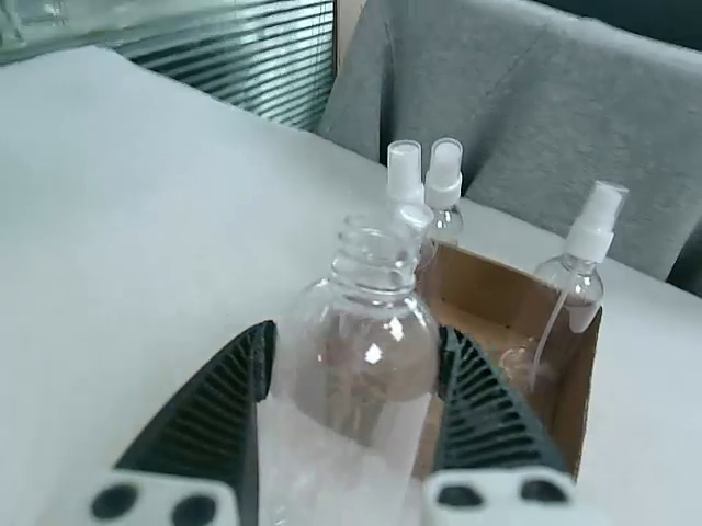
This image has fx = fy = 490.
**Question:** depth of the point at (x=23, y=235)
Measure in millimeters.
**Answer:** 389

**Question:** Can you tell me which is farther away, the point at (x=531, y=397) or the point at (x=211, y=398)?
**Answer:** point at (x=531, y=397)

**Question:** Camera-to-point at (x=517, y=119) range? Measure in millimeters.
**Answer:** 478

**Question:** ok so the point at (x=160, y=299) and the point at (x=522, y=261), which one is further away from the camera in this shot
**Answer:** point at (x=522, y=261)

**Question:** What depth does the camera see the point at (x=557, y=462) at? Measure in millimeters.
**Answer:** 82

